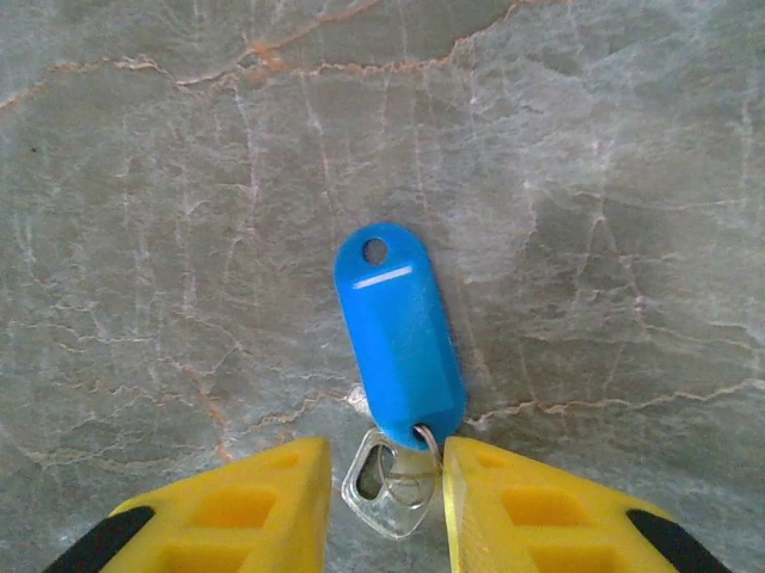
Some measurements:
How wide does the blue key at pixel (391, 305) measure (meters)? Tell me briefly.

The real width of the blue key at pixel (391, 305) is roughly 0.020 m.

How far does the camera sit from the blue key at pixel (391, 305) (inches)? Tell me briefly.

In this image, the depth of the blue key at pixel (391, 305) is roughly 3.8 in.

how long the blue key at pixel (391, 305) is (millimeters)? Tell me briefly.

In real life, the blue key at pixel (391, 305) is about 43 mm long.

